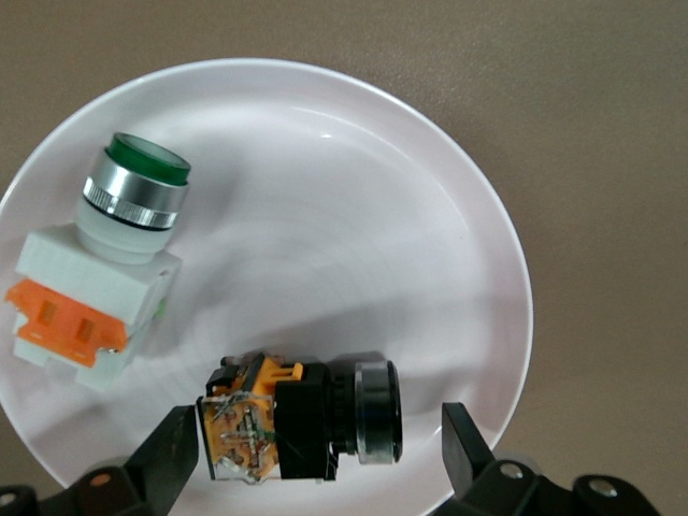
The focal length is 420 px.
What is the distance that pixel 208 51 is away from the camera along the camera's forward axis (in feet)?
0.43

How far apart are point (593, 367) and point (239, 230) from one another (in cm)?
15.0

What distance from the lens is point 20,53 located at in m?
0.13

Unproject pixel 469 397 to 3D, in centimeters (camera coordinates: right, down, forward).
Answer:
(4.8, 5.3, 16.0)

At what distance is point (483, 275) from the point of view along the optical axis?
0.15 meters

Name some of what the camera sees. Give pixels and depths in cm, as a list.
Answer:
- green-capped switch [101,269]: 12.2 cm
- orange switch [297,420]: 13.8 cm
- white plate [430,216]: 14.5 cm

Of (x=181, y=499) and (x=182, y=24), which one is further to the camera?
(x=181, y=499)

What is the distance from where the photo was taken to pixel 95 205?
11.8 centimetres

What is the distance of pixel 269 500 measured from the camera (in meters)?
0.17

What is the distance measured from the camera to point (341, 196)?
144 mm

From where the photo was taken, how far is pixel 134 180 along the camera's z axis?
0.12 m

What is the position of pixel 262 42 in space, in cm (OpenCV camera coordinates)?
(-2.7, -6.9, 13.1)

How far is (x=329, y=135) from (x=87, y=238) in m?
0.08

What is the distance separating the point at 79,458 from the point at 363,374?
11.3 centimetres

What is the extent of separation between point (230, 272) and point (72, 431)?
86 mm

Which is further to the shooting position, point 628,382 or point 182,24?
point 628,382

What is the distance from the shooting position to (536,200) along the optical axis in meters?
0.15
